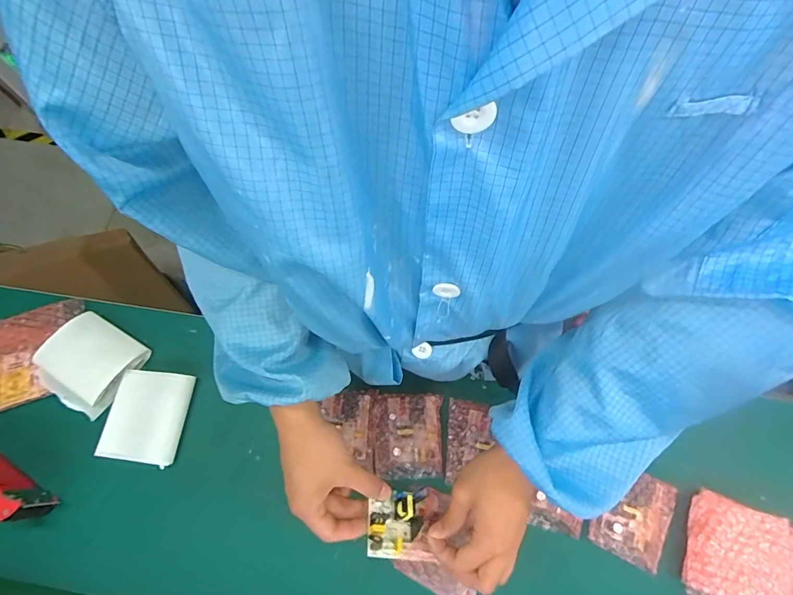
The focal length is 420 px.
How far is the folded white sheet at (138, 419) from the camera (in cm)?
55.7
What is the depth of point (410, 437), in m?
0.524
